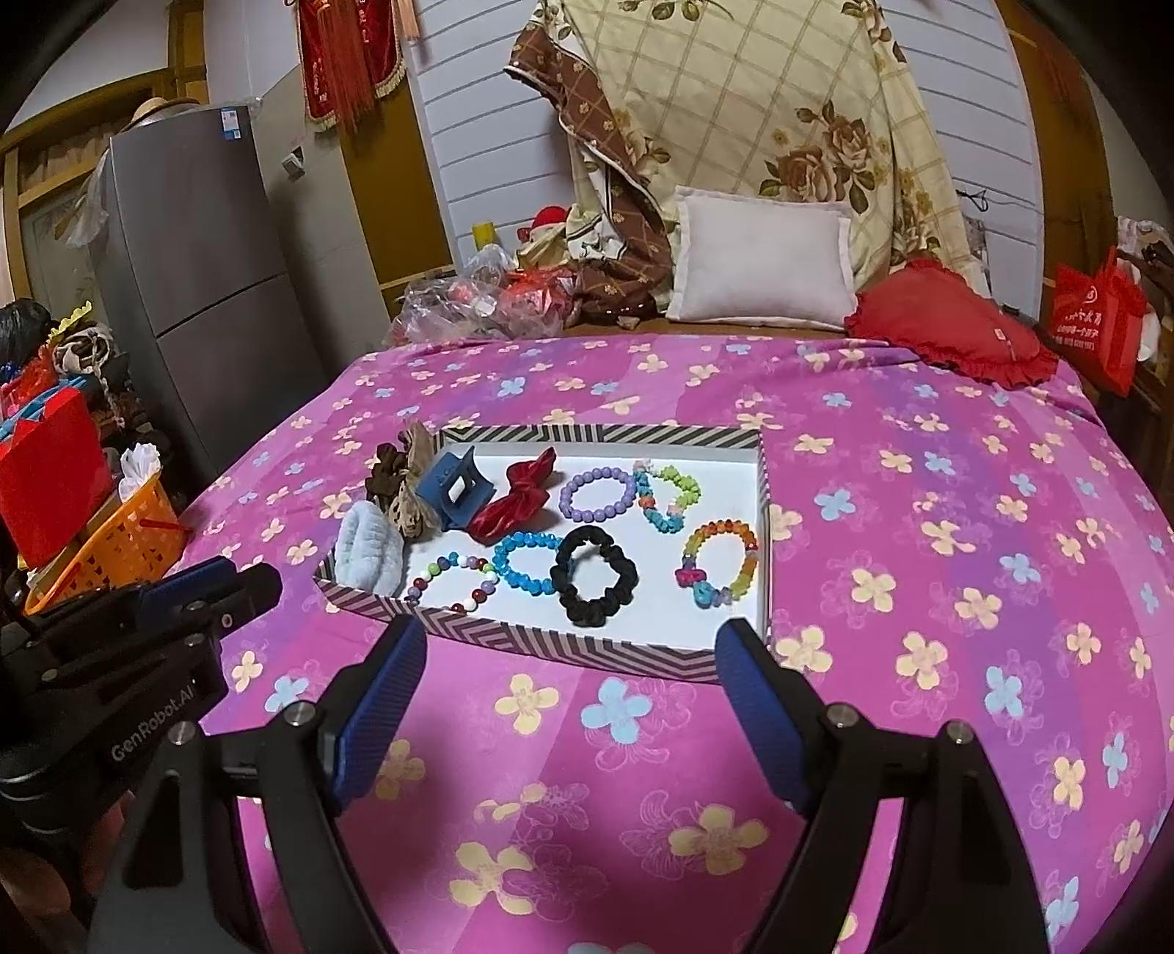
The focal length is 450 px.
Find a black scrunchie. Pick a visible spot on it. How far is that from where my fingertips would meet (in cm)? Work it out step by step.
Where the fingertips would meet: at (570, 625), depth ≈ 12.9 cm
Black scrunchie: at (580, 610), depth ≈ 28.2 cm
Forward = object depth − fingertip depth = 28.2 − 12.9 = 15.3 cm
Right of the fingertips ≈ 0.8 cm
Down from the fingertips ≈ 3.3 cm
Total distance = √(forward² + right² + down²) = √(15.3² + 0.8² + 3.3²) = 15.7 cm
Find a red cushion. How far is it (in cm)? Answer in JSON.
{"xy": [923, 310], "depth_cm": 53.0}
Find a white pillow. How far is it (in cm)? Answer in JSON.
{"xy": [756, 260], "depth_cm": 78.0}
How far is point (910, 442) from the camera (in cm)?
36.5
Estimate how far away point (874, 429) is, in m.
0.40
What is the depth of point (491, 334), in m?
0.92
